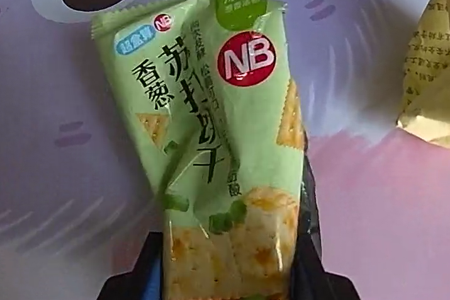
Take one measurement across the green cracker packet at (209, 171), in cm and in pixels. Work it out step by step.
Real size ≈ 4.9 cm
Endpoints: (149, 183), (303, 154)
Size in the image = √((303 − 149)² + (183 − 154)²) = 157 px
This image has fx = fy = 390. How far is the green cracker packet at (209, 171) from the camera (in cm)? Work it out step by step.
Depth = focal length × real size / size in the image = 390 × 4.9 / 157 = 12.2 cm
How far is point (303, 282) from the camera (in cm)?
9.5
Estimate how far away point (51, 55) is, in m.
0.177
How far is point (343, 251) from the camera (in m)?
0.147
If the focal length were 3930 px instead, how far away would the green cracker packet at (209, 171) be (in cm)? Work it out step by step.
Depth = focal length × real size / size in the image = 3930 × 4.9 / 157 = 122.7 cm
